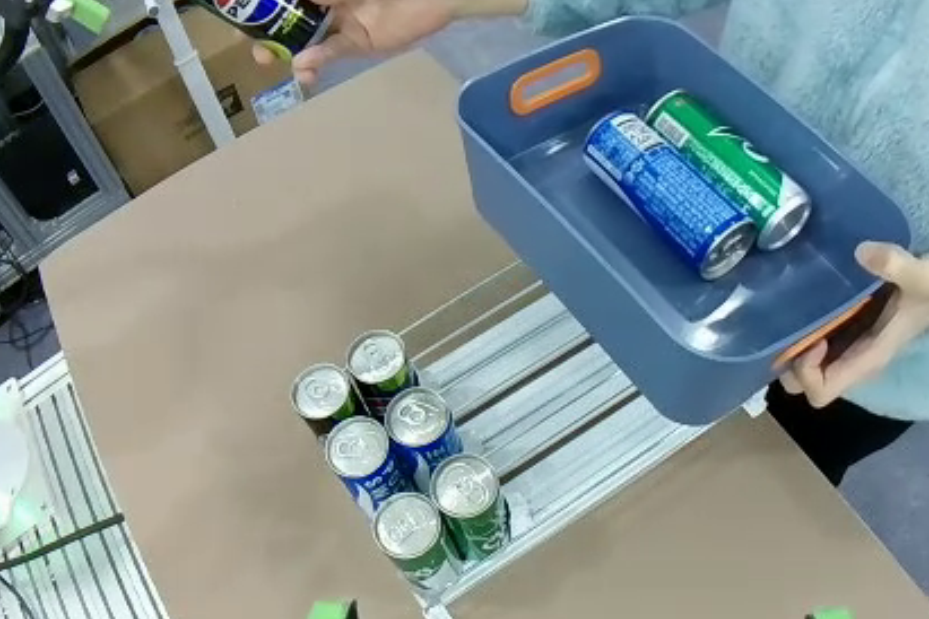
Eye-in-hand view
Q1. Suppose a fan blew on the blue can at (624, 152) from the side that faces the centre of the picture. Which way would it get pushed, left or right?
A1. Right

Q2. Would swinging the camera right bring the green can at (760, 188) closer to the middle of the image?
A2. Yes

